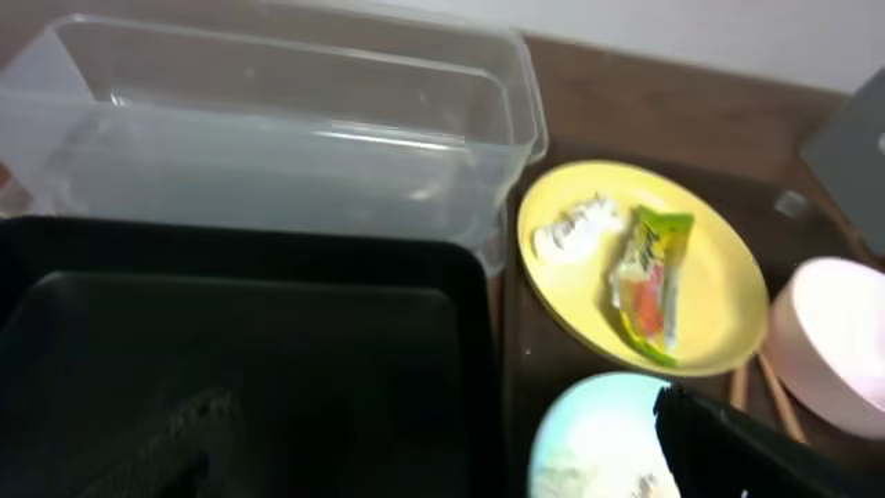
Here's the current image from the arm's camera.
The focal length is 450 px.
With respect to the fingers, the plate at pixel [705, 325] is located on the right.
The fingertips would come level with the plate at pixel [705, 325] after a forward move of 19 cm.
